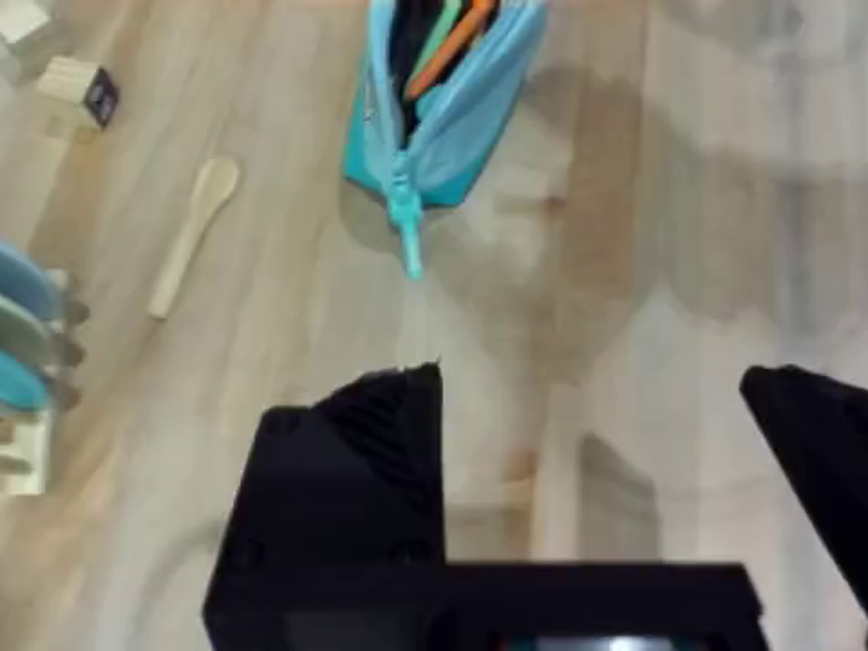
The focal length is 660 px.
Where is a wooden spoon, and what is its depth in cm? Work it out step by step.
Location: (219, 174)
Edge pixels: (151, 313), (228, 158)
Apparent span = sqrt((228 - 151)**2 + (313 - 158)**2) = 173 px
Real span ~ 11.0 cm
Depth = focal length * real span / apparent span = 660 * 11.0 / 173 = 42.0 cm
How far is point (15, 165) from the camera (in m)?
0.41
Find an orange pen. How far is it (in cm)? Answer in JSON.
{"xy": [424, 80], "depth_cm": 39.4}
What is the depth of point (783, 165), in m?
0.44
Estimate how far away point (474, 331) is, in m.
0.39
